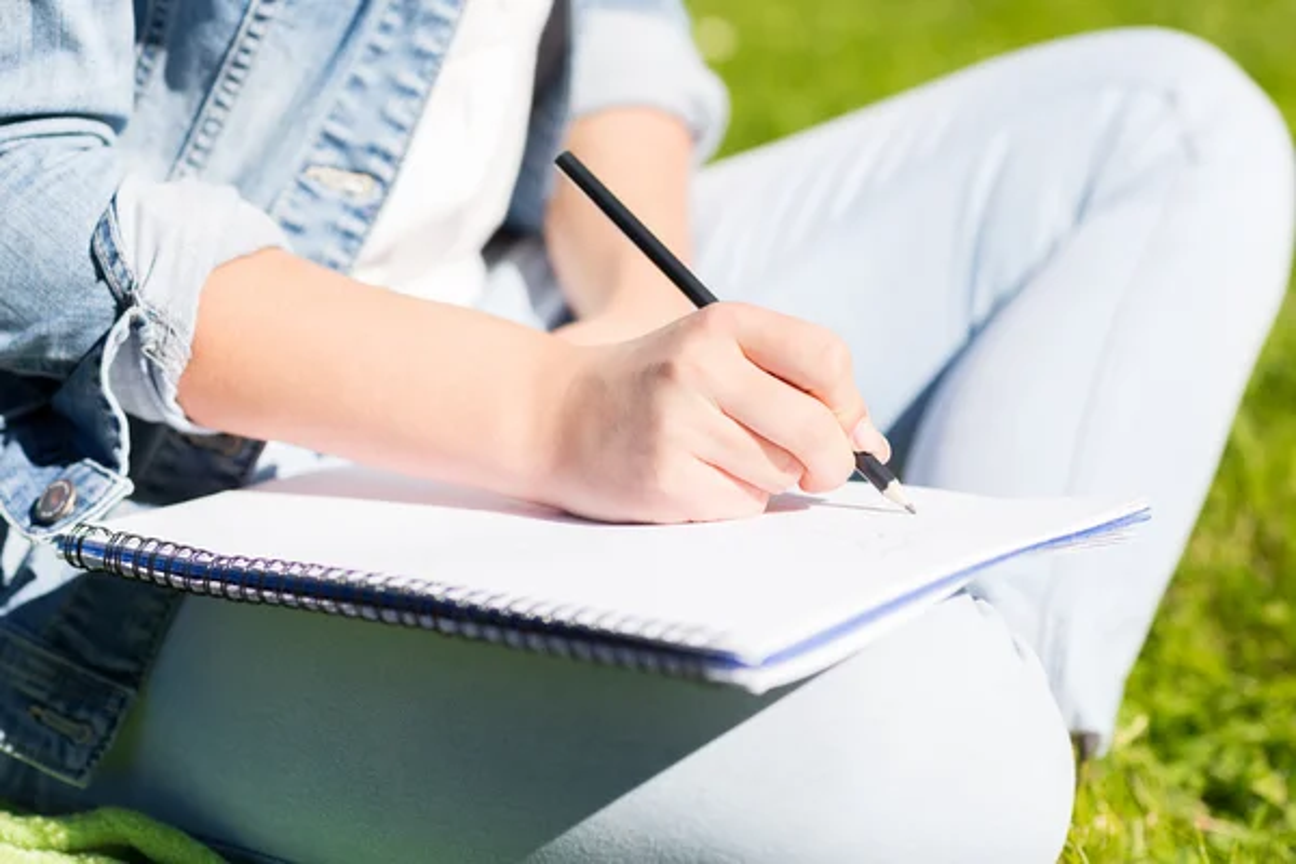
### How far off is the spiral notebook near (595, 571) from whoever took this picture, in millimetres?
892 mm

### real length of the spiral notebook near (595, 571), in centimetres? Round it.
33 cm

